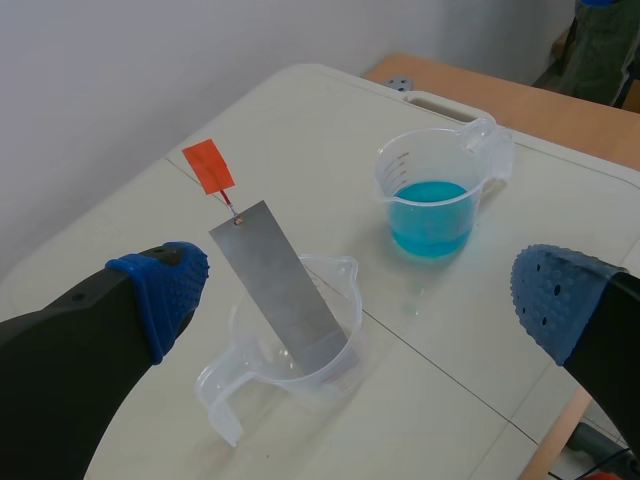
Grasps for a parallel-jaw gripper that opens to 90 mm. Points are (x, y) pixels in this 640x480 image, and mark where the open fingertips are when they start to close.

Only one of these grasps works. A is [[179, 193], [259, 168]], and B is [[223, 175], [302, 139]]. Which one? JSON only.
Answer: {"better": "A", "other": "finger_hits_object"}

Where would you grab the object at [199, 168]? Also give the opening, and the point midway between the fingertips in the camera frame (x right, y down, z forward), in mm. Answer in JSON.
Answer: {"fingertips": [[195, 187], [244, 183]], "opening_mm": 37, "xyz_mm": [-69, -42, 262]}

